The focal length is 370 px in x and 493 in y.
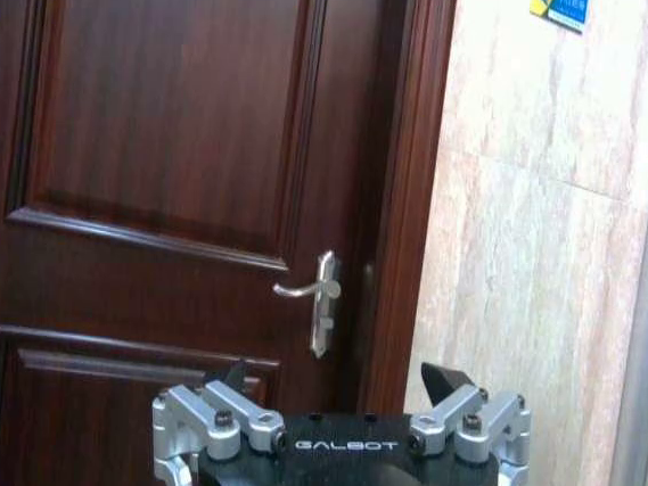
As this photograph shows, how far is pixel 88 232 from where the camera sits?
0.595m

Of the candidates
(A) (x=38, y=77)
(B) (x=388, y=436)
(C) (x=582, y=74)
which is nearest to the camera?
(B) (x=388, y=436)

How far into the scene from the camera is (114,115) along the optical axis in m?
0.604

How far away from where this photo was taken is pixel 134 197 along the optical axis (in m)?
0.614

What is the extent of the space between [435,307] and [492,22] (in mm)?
388

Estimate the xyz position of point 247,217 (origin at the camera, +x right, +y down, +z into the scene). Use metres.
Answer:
(-0.135, -0.034, 0.663)

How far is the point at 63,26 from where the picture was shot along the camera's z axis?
1.918 ft

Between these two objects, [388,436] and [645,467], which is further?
[645,467]

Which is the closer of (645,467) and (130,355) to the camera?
(130,355)

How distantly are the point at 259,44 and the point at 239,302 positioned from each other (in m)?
0.344

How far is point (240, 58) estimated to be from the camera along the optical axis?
0.651 meters

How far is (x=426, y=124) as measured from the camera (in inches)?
24.11

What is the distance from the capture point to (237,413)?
144 millimetres

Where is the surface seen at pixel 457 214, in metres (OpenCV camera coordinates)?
(0.233, -0.038, 0.652)

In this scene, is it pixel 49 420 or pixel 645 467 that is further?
pixel 645 467

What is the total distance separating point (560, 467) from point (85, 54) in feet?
3.364

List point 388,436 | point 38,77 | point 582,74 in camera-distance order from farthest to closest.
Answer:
point 582,74, point 38,77, point 388,436

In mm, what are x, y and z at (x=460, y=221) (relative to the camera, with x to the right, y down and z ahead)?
(240, -29, 654)

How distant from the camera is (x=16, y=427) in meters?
0.583

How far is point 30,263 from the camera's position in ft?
1.915

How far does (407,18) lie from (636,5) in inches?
18.60

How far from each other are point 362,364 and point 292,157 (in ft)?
0.996

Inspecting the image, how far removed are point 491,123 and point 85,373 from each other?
762 mm
